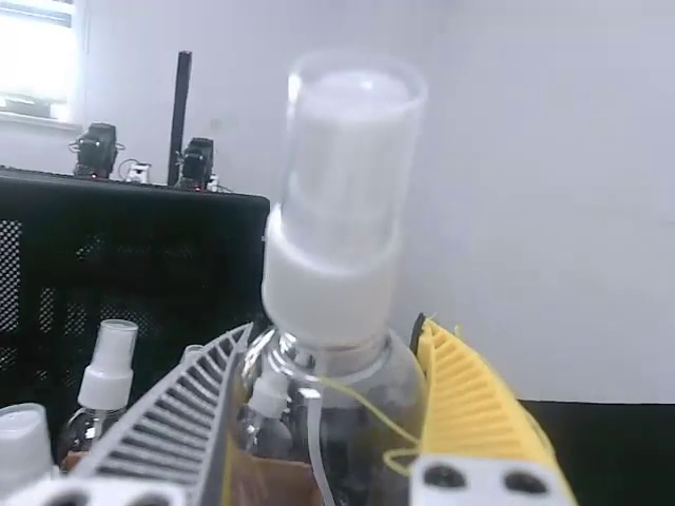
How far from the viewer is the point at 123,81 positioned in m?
1.689

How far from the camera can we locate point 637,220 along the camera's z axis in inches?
31.44

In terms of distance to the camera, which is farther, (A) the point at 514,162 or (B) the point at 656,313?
(A) the point at 514,162

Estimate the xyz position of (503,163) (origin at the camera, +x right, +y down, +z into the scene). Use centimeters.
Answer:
(44.6, -20.7, 120.3)

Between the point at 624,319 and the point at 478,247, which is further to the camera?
the point at 478,247

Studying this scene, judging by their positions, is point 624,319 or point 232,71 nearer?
point 624,319

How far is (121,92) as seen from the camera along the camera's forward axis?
5.543 feet

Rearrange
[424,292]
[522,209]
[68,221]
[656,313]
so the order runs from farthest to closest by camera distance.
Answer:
[424,292], [522,209], [656,313], [68,221]

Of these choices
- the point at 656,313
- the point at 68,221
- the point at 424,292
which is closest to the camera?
the point at 68,221

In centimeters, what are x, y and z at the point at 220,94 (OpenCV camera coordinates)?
(-36.6, -53.6, 169.1)

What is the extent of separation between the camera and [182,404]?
9.3 centimetres

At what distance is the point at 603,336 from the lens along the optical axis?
849 mm

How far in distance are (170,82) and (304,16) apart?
1.714 feet

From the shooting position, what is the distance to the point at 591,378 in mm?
871

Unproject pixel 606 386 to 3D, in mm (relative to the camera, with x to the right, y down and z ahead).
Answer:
(489, 242, 834)

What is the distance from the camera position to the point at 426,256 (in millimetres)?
1567

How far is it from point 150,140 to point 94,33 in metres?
0.423

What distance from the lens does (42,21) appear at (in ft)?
5.535

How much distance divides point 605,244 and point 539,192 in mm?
235

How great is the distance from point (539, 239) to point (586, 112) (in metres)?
0.274

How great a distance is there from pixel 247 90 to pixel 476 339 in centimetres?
112.8

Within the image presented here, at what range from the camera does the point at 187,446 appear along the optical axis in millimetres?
85

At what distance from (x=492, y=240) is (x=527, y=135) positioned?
269mm
